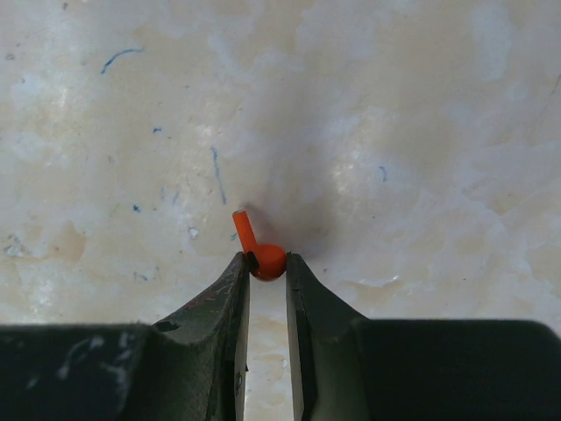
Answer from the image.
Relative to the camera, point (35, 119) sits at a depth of 13.2 centimeters.
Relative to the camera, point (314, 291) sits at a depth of 9.9 centimeters.
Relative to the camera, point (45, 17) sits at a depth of 11.8 centimeters.
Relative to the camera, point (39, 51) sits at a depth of 12.2 centimeters.
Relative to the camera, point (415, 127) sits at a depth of 13.0 centimeters.
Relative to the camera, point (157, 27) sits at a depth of 11.9 centimeters.
